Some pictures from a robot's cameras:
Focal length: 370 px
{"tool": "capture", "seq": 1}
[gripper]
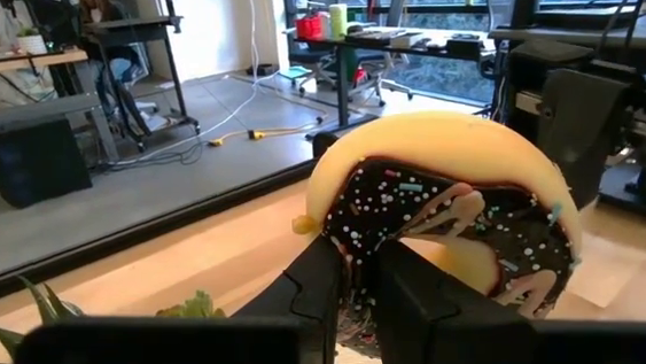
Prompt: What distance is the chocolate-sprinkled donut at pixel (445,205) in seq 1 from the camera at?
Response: 8 centimetres.

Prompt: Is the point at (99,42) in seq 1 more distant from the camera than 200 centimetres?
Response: Yes.

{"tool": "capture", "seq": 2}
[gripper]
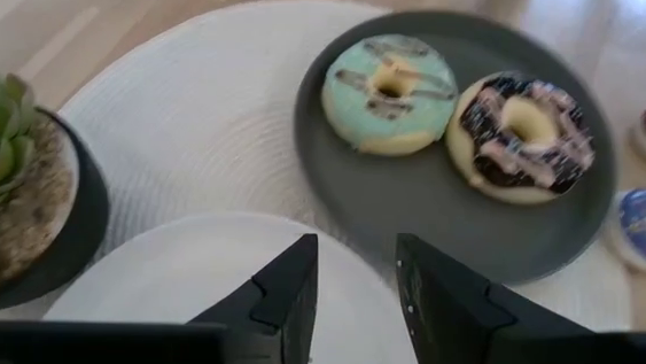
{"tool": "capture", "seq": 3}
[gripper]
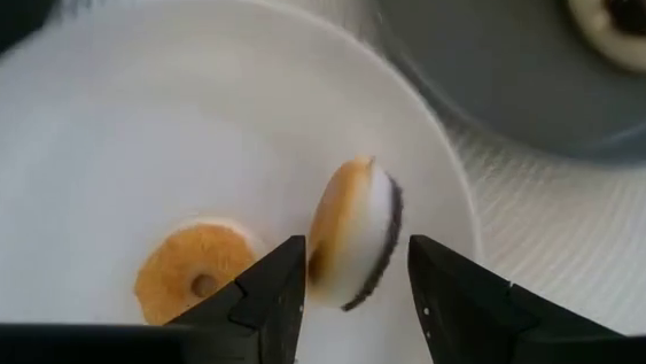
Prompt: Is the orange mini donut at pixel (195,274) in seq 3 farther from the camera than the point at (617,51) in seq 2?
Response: No.

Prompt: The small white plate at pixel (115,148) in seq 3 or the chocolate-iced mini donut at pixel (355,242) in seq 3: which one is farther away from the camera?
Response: The small white plate.

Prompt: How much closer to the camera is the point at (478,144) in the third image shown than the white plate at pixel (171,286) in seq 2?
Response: 3 centimetres.

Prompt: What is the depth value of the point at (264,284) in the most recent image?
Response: 7 centimetres.

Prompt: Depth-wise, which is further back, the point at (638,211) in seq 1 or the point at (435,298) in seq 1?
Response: The point at (638,211) in seq 1.

